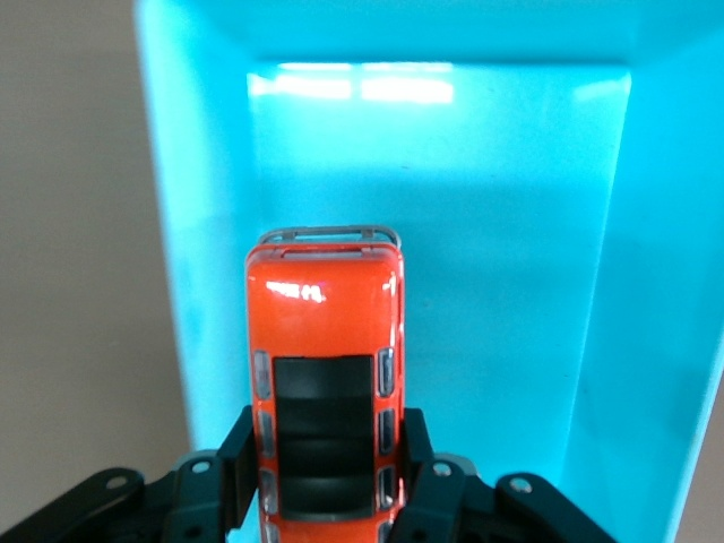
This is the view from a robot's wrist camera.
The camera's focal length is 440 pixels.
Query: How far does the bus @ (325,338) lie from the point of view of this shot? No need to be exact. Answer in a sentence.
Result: The estimated depth of the bus @ (325,338) from the camera is 124 millimeters.
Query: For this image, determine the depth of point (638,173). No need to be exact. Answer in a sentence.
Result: In camera coordinates, point (638,173) has a depth of 241 millimeters.
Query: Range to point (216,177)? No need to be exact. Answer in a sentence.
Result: The depth of point (216,177) is 216 millimeters.
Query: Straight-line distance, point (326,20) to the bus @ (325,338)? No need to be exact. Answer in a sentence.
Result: The real-world distance between point (326,20) and the bus @ (325,338) is approximately 145 millimeters.
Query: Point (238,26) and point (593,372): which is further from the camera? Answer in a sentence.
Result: Out of point (238,26) and point (593,372), the one further from the camera is point (593,372).
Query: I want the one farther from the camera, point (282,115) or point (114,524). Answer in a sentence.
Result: Of point (282,115) and point (114,524), the one farther from the camera is point (282,115).
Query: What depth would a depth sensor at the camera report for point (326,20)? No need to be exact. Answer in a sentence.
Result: Point (326,20) sits 190 millimeters from the camera.
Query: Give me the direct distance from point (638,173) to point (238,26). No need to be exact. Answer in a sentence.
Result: As the crow flies, point (638,173) to point (238,26) is 222 millimeters.
